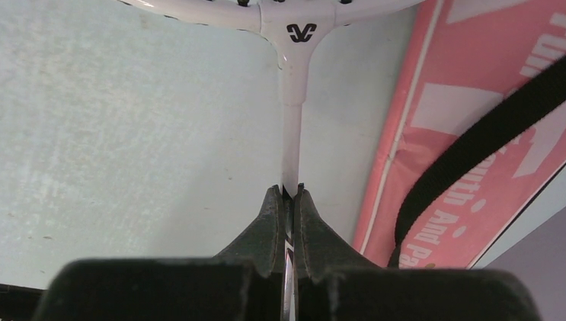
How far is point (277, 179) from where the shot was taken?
0.215 metres

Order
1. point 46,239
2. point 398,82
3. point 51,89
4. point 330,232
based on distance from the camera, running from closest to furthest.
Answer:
point 330,232, point 51,89, point 398,82, point 46,239

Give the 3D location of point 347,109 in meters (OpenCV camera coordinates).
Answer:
(0.038, -0.030, 0.192)

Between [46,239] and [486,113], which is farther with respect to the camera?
[46,239]

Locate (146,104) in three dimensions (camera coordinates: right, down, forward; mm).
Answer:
(-69, -29, 169)

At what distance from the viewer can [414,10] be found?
16.3 centimetres

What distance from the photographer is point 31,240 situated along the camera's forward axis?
0.689ft

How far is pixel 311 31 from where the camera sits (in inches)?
3.61

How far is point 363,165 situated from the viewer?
22.1 cm

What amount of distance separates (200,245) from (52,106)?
0.424 ft

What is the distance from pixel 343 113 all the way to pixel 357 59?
33 millimetres

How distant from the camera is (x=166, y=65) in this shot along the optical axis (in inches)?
6.27

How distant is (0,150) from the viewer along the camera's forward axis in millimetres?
171

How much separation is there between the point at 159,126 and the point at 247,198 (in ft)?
0.247

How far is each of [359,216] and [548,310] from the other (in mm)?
261

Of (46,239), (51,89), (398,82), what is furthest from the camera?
(46,239)

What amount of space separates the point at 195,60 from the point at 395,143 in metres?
0.120

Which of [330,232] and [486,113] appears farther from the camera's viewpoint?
[486,113]

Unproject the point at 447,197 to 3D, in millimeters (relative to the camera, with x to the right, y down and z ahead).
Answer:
(100, 22, 196)

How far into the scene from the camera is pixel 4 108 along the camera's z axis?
0.519ft

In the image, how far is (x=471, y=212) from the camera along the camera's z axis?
209mm

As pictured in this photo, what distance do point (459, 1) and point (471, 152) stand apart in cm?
7.6

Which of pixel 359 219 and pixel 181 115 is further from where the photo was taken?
pixel 359 219
